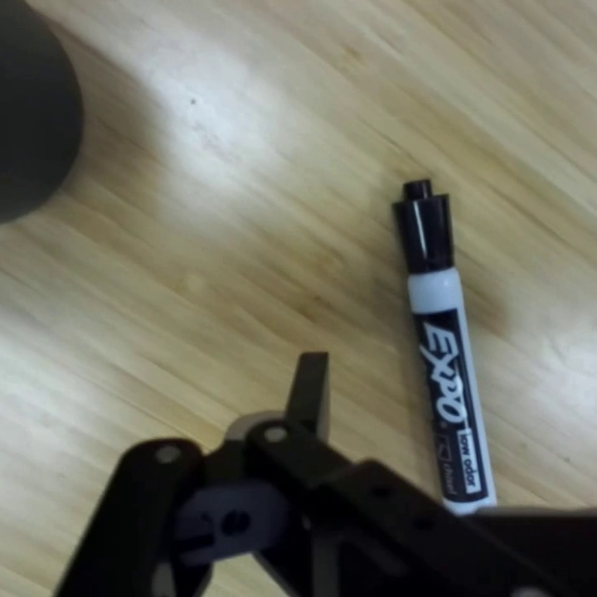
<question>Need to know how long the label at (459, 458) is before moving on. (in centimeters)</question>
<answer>About 6.1 centimeters.</answer>
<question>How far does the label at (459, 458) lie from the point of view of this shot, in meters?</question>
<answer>About 0.189 meters.</answer>
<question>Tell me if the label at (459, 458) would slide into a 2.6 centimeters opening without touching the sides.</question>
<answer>Yes.</answer>
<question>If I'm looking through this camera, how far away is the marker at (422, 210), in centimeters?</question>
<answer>About 17.9 centimeters.</answer>
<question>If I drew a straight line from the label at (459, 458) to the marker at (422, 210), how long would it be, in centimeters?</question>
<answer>About 7.7 centimeters.</answer>
